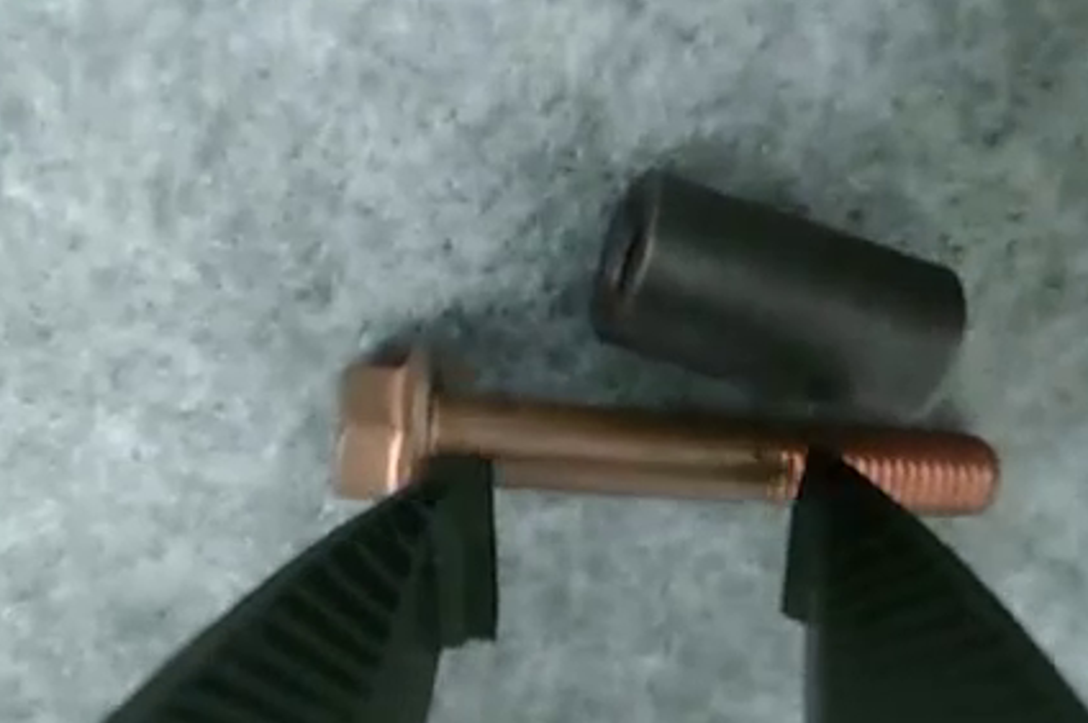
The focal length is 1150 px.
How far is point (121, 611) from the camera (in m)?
0.144
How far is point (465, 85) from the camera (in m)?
0.118
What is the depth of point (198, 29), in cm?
11.5
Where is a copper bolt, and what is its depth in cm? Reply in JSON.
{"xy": [399, 421], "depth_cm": 11.7}
